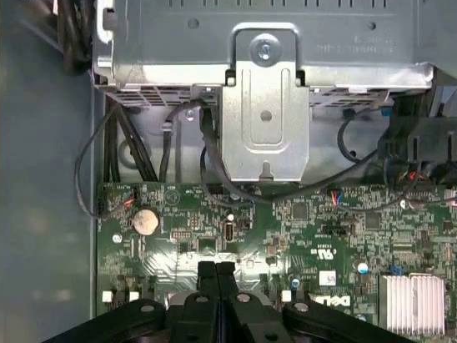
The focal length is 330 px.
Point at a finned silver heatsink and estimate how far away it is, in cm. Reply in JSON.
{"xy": [412, 300], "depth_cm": 25.4}
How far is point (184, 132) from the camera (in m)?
0.281
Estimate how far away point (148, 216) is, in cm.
26.0
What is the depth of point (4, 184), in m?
0.142
